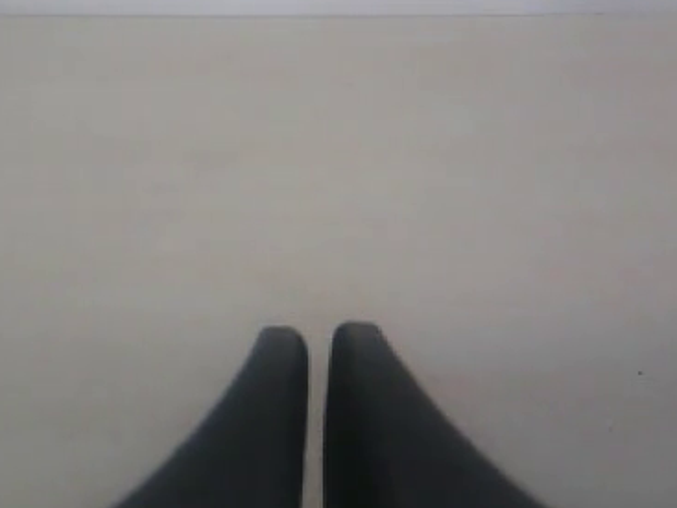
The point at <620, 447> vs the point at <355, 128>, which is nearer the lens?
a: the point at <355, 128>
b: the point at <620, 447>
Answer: b
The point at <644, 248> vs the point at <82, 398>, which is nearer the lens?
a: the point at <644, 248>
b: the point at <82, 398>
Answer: b
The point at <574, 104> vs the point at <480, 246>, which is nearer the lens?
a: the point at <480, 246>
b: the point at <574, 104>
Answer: a
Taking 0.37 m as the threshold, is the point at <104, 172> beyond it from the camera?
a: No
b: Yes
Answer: b
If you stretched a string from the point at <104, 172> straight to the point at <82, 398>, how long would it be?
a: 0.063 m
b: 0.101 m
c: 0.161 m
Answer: c
